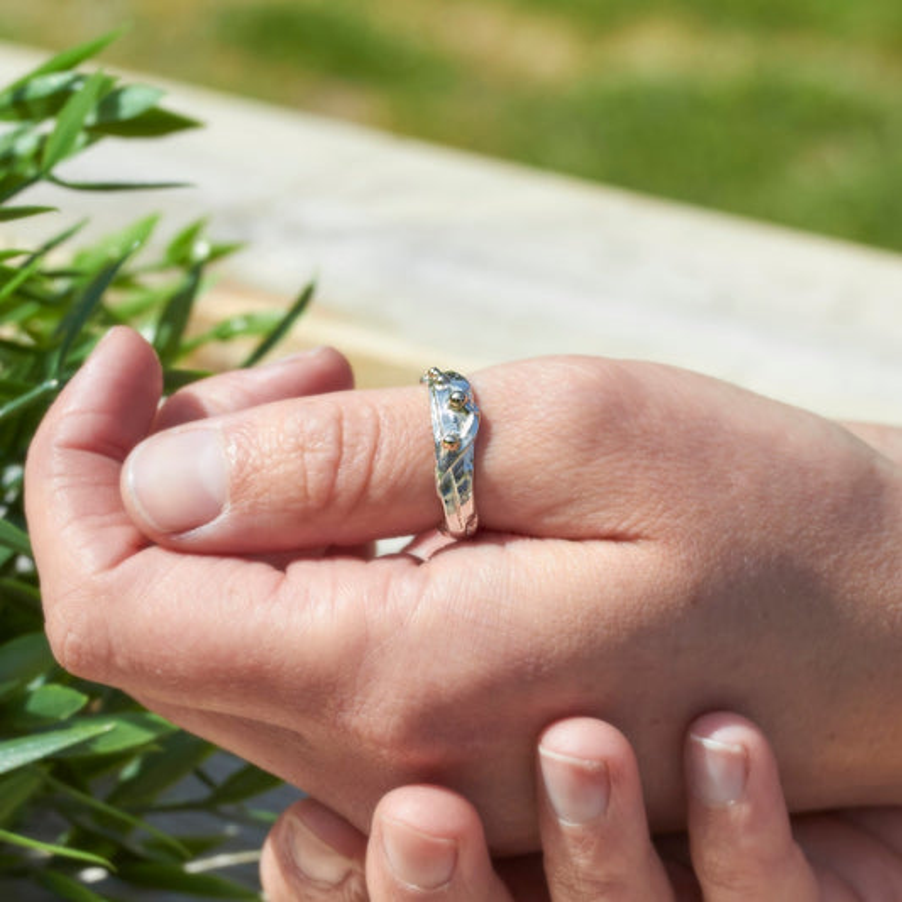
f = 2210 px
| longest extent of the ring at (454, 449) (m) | 0.021 |
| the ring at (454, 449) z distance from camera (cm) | 27.4 |
